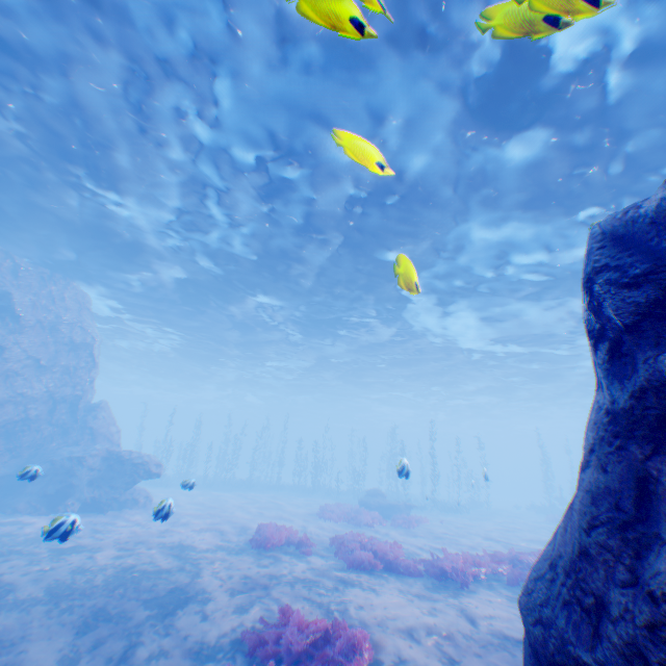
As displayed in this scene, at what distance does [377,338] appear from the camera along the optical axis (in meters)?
26.5

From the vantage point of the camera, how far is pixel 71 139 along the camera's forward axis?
445 inches

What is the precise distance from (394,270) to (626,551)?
3831 mm

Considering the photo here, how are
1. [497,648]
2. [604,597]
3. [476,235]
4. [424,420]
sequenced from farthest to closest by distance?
1. [424,420]
2. [476,235]
3. [497,648]
4. [604,597]

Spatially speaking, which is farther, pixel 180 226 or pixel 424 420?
pixel 424 420

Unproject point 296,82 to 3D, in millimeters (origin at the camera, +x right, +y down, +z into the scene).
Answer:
(-1004, -6799, 9047)

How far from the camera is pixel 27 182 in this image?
13.3m

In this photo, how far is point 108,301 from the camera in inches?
933

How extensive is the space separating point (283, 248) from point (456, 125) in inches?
354

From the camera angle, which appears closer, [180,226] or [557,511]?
[180,226]

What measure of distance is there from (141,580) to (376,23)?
600 inches

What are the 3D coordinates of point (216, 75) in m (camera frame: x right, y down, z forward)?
(-3.14, -6.98, 9.02)

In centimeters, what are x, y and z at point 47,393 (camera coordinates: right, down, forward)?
(-1578, 336, 1839)

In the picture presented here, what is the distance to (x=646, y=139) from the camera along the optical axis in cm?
978

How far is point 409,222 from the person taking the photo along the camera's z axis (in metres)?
13.8

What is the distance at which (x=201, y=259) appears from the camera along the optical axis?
17672 millimetres

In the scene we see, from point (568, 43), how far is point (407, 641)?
535 inches

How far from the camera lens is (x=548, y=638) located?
10.7 ft

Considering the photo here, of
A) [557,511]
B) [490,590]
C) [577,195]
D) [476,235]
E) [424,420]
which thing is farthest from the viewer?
[424,420]

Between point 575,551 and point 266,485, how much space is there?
40853 millimetres

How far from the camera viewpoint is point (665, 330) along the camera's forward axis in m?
3.05

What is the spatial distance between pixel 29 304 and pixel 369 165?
2201 cm
